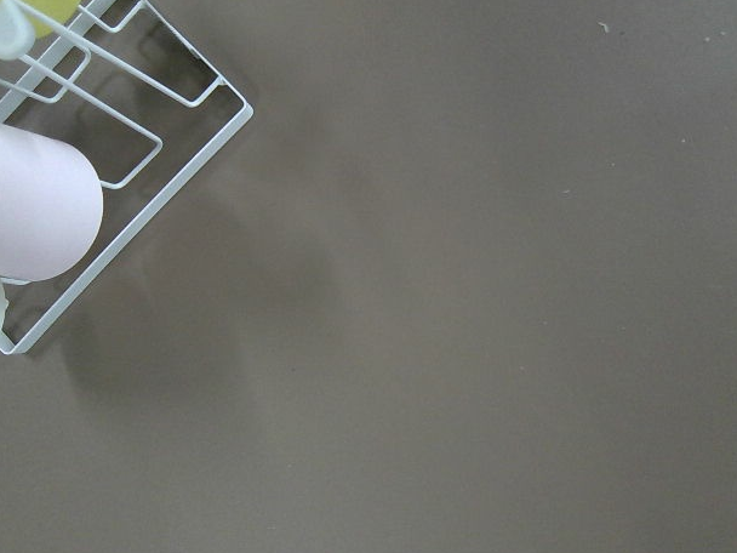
From the camera's point of view, is pixel (412, 40) or pixel (73, 222) farther away?
=> Pixel (412, 40).
Report the depth value at pixel (85, 398).
=> 39.1 cm.
Work out how far pixel (508, 129) is from the camera's viewpoint.
=> 35.9 cm.
What's the z-distance of pixel (721, 182) from the camera?
=> 34.1 cm.
What's the camera depth reading for pixel (97, 68)?
=> 39.7 cm.
Depth estimate for pixel (251, 537), please.
=> 37.1 cm.
